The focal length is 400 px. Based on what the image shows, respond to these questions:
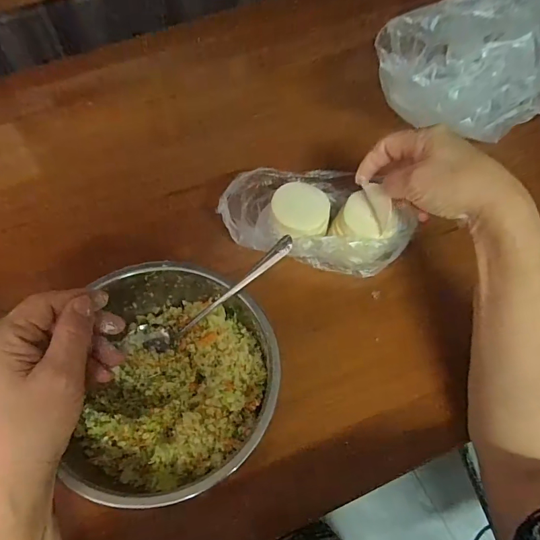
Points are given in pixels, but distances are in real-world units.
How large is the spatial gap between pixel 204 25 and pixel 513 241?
0.746 m

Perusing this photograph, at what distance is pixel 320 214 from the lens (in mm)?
427

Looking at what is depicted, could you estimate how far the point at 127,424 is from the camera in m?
0.287

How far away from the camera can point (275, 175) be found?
0.462m

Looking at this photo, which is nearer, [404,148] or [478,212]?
[478,212]

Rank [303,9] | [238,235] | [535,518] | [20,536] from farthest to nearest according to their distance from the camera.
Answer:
[303,9], [238,235], [535,518], [20,536]

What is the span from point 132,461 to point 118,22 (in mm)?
784

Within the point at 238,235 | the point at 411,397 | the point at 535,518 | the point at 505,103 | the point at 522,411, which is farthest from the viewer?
the point at 505,103

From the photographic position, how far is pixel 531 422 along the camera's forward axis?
30.6 cm

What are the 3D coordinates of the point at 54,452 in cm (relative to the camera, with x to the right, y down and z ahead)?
(-13.1, 11.2, 21.7)

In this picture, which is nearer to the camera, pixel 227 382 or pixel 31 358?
pixel 31 358

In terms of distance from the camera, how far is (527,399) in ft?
1.016

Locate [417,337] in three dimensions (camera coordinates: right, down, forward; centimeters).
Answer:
(13.8, 7.0, 38.7)

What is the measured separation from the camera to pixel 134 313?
36.6 centimetres

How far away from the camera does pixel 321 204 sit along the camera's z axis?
0.429 meters

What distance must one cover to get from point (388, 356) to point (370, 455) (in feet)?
0.310

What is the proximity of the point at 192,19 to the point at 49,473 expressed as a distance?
2.749 feet

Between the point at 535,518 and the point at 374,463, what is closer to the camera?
the point at 535,518

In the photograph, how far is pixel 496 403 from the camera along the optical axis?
32.4 centimetres

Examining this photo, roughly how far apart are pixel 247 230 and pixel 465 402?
268mm

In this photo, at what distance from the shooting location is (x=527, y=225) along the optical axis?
0.311 m

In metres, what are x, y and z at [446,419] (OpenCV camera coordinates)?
(0.153, 0.135, 0.346)

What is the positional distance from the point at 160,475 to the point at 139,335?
4.96 inches
